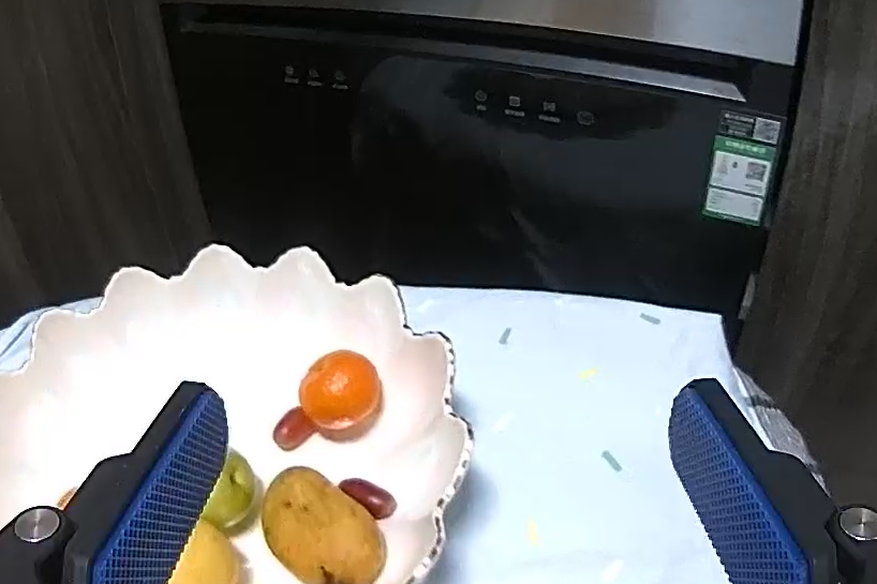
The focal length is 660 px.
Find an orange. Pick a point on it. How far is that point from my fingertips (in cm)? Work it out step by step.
Where the fingertips would meet: at (453, 390), depth: about 12.9 cm
Orange: at (339, 389), depth: about 34.0 cm
Ahead = object depth - fingertip depth = 34.0 - 12.9 = 21.1 cm
Right of the fingertips: about -5.9 cm
Down from the fingertips: about 6.0 cm
Total distance = sqrt(ahead^2 + right^2 + down^2) = sqrt(21.1^2 + (-5.9)^2 + 6.0^2) = 22.7 cm
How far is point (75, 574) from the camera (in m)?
0.063
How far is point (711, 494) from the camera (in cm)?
9.2
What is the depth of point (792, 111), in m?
0.402
